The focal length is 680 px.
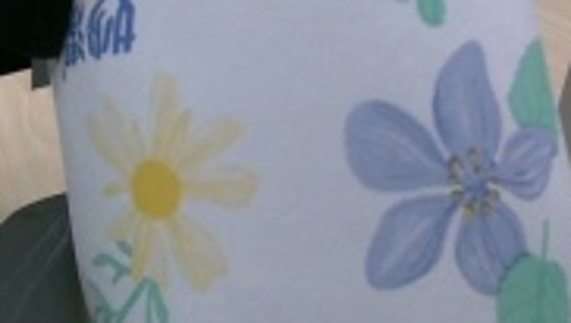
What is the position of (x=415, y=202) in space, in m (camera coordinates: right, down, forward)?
(0.012, 0.004, 0.063)

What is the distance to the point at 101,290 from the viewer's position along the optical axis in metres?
0.071

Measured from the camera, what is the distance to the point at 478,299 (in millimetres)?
64

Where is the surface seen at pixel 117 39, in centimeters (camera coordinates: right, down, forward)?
(-1.6, -1.1, 6.4)

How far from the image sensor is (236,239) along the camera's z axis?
0.062 meters

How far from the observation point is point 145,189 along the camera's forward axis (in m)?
0.065

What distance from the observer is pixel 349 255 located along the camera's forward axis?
0.062 metres

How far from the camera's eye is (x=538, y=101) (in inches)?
2.75

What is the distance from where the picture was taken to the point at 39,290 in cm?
7.3

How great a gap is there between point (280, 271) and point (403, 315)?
0.039 feet

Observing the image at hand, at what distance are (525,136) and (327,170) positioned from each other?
2.1 cm

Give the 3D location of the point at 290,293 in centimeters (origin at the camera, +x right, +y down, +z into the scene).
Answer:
(0.0, 1.2, 6.2)

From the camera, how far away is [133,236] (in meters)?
0.067

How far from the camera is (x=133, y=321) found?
0.068 metres

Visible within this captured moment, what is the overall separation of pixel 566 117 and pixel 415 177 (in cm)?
14.5

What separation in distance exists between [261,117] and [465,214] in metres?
0.021
